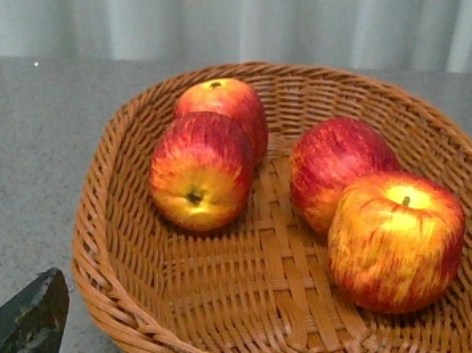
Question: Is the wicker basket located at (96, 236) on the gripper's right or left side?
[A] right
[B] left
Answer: B

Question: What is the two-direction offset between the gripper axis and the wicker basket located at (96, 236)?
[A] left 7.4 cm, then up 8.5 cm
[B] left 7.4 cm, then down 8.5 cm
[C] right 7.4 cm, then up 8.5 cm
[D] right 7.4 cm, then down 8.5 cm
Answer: B

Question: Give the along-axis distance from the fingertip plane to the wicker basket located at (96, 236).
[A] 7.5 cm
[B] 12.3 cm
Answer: B

